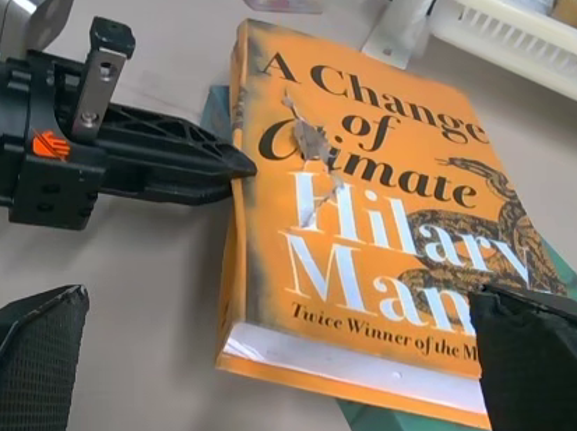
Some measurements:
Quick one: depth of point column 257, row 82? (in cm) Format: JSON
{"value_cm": 29.9}
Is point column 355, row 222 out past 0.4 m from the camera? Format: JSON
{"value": false}
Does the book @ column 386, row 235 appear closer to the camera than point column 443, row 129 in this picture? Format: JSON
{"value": true}
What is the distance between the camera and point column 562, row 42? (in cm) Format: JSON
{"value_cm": 44.5}
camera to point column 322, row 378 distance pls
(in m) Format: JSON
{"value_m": 0.206}
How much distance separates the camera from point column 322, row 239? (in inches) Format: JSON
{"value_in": 9.2}
